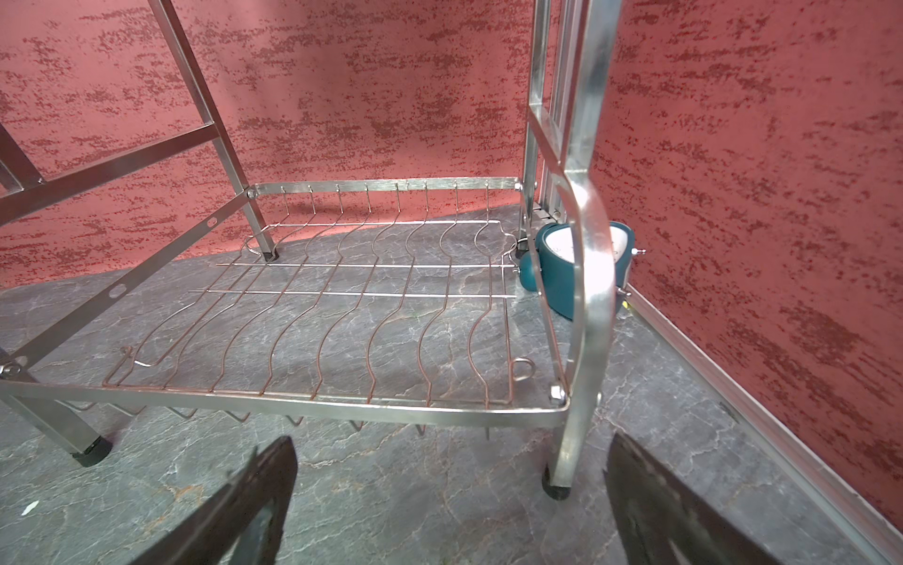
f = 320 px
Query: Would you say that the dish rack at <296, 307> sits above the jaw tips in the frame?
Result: yes
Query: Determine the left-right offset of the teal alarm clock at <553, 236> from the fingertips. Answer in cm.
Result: right: 10.2
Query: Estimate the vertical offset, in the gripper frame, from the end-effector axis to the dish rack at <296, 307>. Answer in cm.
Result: down: 8.6
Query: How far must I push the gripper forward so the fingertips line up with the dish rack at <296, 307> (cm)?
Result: 21.7
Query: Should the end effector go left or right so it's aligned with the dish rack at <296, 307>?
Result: left
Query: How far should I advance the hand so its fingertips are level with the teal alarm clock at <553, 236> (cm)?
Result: 21.5
